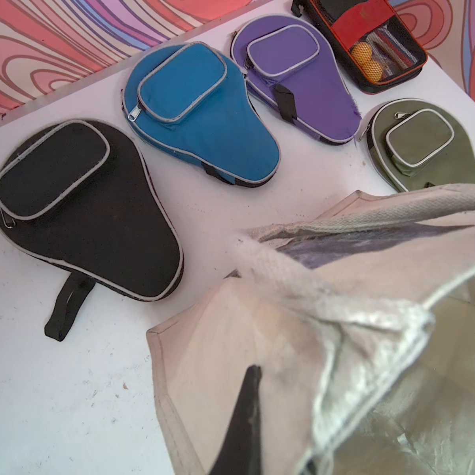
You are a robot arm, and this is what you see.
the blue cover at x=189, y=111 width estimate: 18.7 cm.
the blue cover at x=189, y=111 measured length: 26.4 cm.
